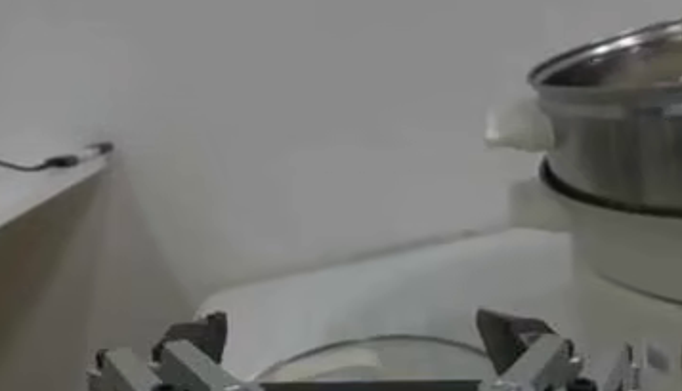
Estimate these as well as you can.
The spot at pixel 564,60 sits 20 inches from the camera.
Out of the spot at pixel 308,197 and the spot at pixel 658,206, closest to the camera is the spot at pixel 658,206.
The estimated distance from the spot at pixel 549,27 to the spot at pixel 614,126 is 16 inches.
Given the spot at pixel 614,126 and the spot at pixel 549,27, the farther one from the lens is the spot at pixel 549,27.
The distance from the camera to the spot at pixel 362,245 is 32 inches.
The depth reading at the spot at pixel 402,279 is 28 inches.
